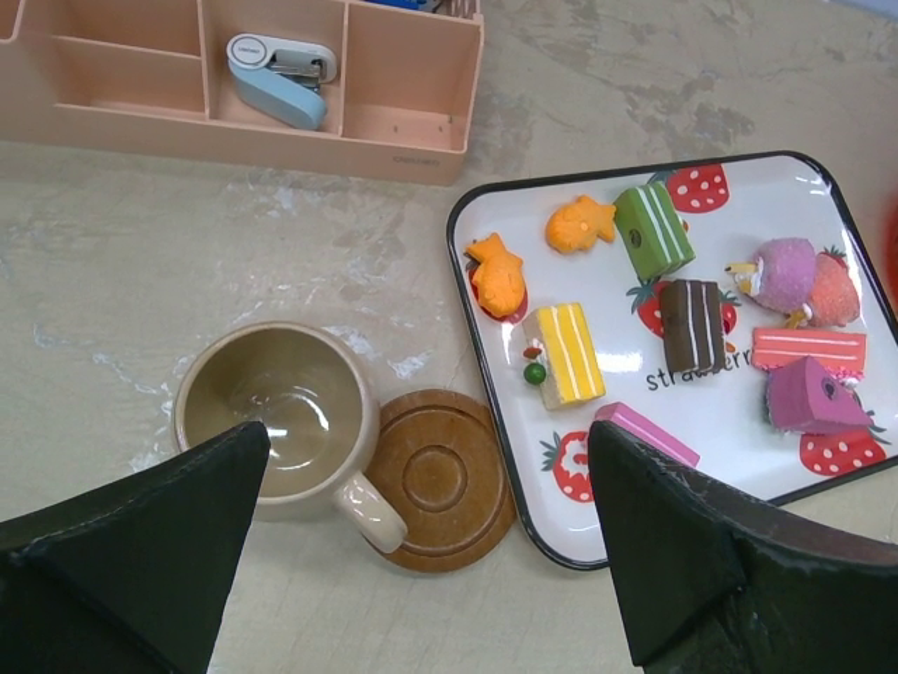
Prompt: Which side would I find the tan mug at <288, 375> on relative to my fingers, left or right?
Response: left

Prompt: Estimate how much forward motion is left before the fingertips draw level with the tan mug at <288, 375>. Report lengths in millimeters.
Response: 114 millimeters

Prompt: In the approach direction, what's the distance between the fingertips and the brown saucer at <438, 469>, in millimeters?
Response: 89 millimeters

